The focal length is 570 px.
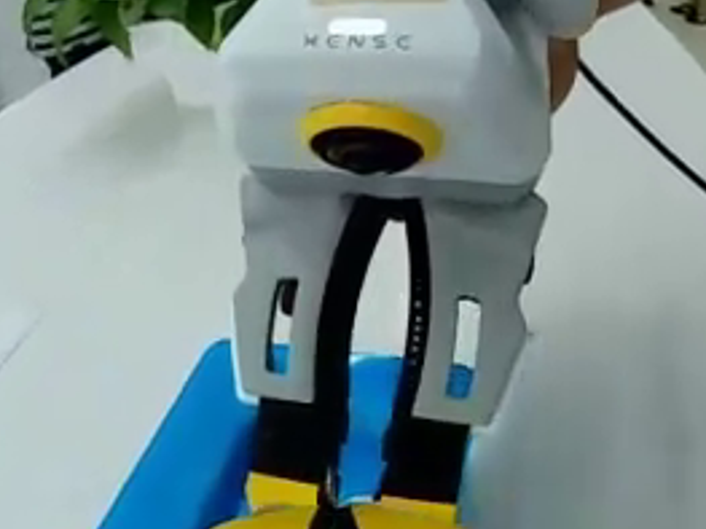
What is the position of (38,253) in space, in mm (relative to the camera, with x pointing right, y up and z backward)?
(-281, 8, -454)

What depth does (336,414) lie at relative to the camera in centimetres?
15.6

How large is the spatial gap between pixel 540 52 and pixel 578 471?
188 mm

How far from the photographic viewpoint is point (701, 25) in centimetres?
338.4

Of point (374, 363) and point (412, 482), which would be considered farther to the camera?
point (374, 363)

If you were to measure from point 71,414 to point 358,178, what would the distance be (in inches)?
9.94

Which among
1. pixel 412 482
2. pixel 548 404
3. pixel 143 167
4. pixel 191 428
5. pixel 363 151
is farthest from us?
pixel 143 167

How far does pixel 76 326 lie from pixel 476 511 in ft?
0.949

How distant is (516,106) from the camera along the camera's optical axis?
10.2 cm

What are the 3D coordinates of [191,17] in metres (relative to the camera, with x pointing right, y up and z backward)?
(-0.166, 0.257, -0.534)

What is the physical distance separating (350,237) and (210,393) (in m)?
0.125

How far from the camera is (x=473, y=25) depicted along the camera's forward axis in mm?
89

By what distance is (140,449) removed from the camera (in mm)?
273

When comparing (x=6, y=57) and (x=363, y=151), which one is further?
(x=6, y=57)

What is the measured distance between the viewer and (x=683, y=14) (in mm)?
3530

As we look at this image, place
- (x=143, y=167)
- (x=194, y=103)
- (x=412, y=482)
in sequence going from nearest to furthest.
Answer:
1. (x=412, y=482)
2. (x=143, y=167)
3. (x=194, y=103)

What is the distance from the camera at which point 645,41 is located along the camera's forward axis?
70.3cm

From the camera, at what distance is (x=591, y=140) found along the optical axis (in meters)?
0.473

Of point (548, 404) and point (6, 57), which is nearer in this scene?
point (548, 404)

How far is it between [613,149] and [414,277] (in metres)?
0.381

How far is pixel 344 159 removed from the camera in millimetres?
112

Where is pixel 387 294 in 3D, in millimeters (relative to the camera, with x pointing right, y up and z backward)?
(22, -18, -348)

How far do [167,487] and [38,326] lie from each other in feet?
0.732
